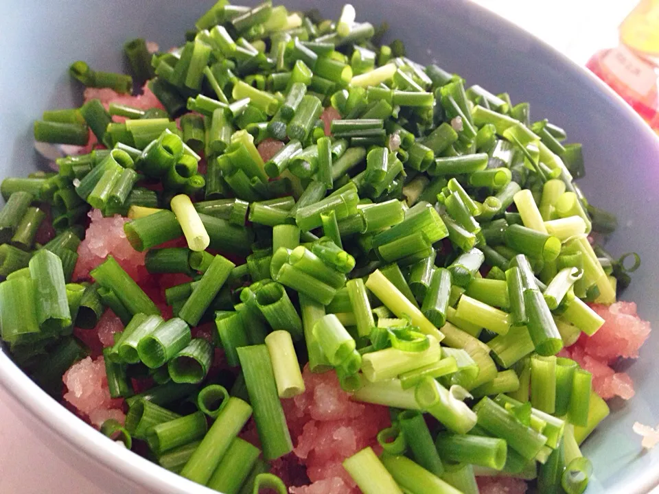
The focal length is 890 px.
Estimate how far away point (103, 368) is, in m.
0.197
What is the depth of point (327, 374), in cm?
19.5
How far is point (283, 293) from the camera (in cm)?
19.3
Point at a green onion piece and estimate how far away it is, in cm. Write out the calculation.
Pixel: (265, 401)
Endpoints: (251, 346), (279, 456)
Size in pixels = √((279 − 251)² + (456 − 346)²) = 114 px
Actual size ≈ 2.4 cm
Distance from the camera = focal length × actual size / size in pixels = 890 × 2.4 / 114 = 18.7 cm
